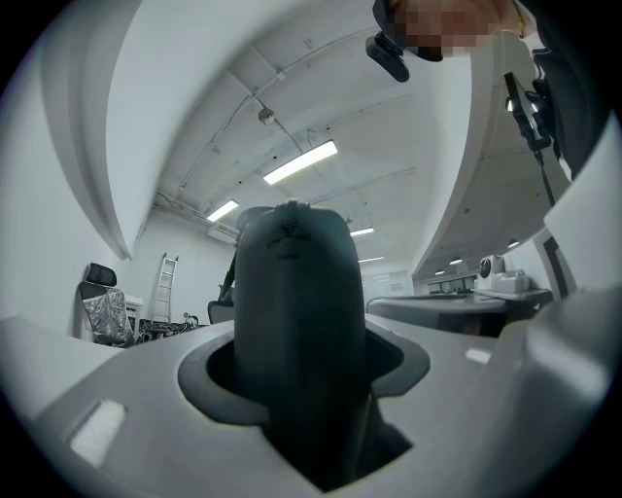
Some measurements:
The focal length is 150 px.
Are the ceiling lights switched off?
No, the ceiling lights are on.

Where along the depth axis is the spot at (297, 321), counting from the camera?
0.06 meters

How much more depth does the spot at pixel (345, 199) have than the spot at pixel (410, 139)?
1.64 meters

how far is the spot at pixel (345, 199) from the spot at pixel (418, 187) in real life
1.73 meters

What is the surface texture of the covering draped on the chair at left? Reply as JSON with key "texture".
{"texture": "shiny and crinkled"}

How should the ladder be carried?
Upright or level, gripping both side rails.

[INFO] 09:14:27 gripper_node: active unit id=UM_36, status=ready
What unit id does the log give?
The log gives the unit id as UM_36.

